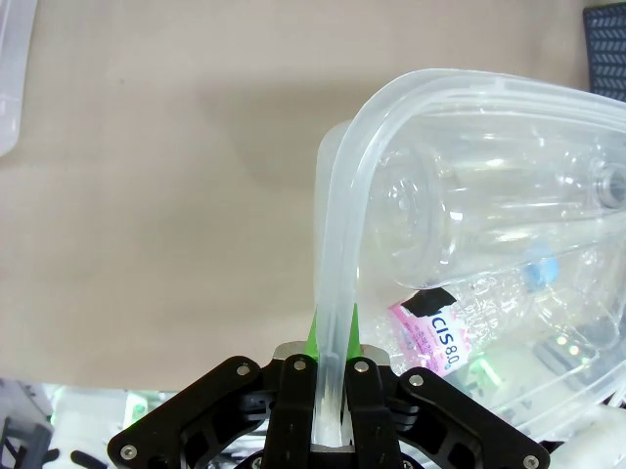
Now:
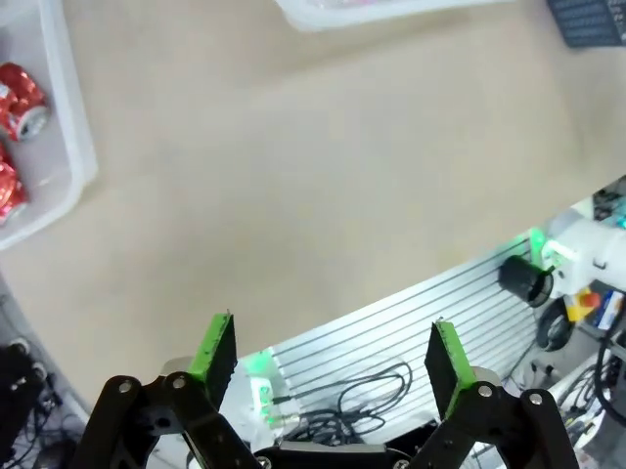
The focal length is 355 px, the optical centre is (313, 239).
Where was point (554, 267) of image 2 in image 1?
[476, 385]
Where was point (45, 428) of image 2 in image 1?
out of view
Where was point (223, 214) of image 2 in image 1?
[136, 244]
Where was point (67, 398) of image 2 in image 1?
out of view
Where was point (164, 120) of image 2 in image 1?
[105, 109]
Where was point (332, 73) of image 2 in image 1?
[323, 126]
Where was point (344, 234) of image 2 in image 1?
[265, 311]
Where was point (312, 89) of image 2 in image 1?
[292, 137]
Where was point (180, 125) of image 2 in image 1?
[120, 122]
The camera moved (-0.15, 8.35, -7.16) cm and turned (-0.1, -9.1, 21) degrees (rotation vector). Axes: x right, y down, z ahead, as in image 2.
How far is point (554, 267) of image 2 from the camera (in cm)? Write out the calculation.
In image 1: (476, 385)
Lens distortion: too large to triangulate
Estimated depth ≈ 65.0 cm
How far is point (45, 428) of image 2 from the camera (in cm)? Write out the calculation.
In image 1: out of view, so can't triangulate
Estimated depth ≈ 128.8 cm
